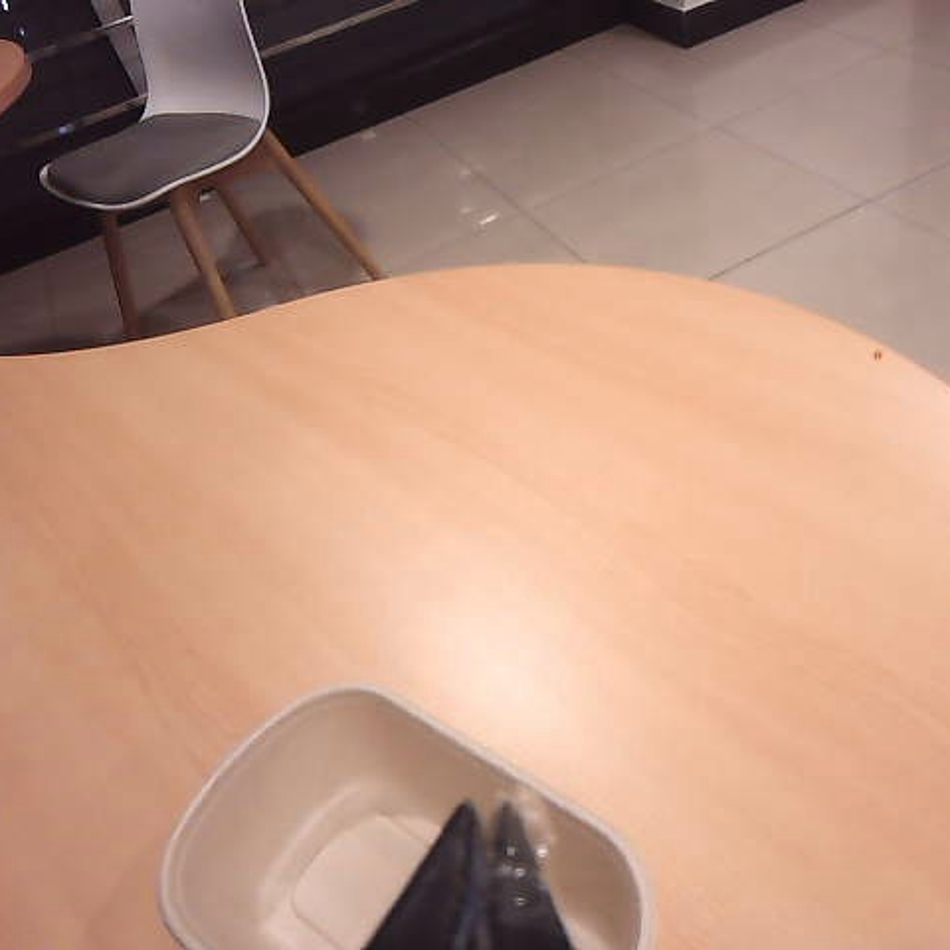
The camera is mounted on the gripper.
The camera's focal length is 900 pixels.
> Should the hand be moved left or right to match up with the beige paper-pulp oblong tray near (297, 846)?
Left for the beige paper-pulp oblong tray near (297, 846).
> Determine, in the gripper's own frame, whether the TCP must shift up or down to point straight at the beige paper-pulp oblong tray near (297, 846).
Go down.
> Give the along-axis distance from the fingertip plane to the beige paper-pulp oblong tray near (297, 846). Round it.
19 centimetres ahead.
